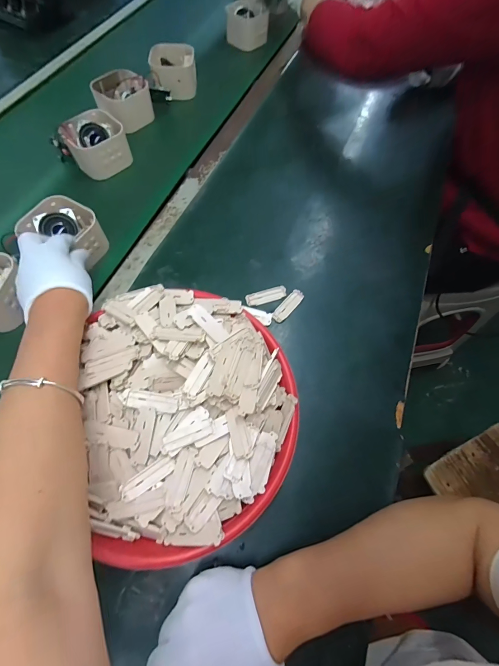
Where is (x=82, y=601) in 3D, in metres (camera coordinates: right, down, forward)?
(-0.108, 0.173, 0.197)

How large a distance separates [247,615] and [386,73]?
2.985ft

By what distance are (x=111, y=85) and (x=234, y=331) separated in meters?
0.557

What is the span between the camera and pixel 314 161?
1.863ft

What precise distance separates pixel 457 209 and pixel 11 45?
113.4cm

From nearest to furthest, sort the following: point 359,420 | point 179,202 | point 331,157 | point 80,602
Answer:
point 80,602, point 359,420, point 179,202, point 331,157

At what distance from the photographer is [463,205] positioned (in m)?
0.606

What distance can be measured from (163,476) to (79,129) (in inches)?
22.34

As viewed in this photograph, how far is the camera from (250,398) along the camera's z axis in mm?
329

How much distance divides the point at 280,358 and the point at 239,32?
0.807 m

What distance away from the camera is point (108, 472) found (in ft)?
1.026

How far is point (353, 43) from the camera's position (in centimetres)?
55.5

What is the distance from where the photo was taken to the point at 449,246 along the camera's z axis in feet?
2.134

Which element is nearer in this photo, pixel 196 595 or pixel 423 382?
pixel 196 595

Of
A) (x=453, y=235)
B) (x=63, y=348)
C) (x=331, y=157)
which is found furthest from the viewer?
(x=453, y=235)

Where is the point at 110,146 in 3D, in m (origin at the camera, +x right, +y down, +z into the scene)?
(-0.231, -0.310, 0.508)

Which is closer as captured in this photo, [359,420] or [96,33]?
[359,420]

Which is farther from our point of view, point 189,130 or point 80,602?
point 189,130

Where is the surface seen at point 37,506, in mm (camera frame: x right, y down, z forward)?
(-141, 115, 203)

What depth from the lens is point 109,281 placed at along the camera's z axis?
0.442m

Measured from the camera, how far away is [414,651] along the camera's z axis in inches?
13.63

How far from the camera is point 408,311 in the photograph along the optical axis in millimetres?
437

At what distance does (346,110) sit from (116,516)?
807 mm
